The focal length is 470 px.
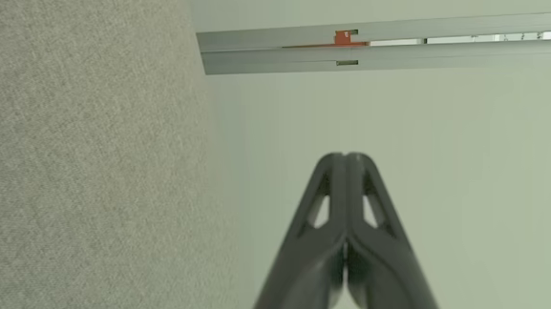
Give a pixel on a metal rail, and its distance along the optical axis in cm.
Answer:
(531, 51), 62.3 cm

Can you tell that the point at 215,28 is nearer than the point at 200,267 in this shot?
No

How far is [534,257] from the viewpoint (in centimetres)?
80.4

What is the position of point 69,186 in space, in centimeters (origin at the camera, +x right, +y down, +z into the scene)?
(-10.0, 1.5, 23.9)

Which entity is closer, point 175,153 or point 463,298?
point 175,153

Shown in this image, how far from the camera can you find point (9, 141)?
204 millimetres

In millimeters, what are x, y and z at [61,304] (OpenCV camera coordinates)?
(-100, 71, 233)

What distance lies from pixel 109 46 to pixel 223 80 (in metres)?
0.507

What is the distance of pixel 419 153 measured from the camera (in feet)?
2.461

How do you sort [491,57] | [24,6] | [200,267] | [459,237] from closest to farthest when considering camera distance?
[24,6] → [200,267] → [491,57] → [459,237]

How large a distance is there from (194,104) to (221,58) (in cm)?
38.7

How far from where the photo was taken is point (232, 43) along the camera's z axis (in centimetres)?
75.2

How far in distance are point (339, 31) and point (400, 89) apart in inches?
5.11

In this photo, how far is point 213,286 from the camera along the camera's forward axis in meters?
0.423

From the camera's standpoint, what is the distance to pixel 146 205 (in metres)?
0.312

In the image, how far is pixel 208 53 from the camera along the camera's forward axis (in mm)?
765

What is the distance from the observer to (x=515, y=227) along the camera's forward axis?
0.780 meters

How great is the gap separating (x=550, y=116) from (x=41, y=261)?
70.0 cm
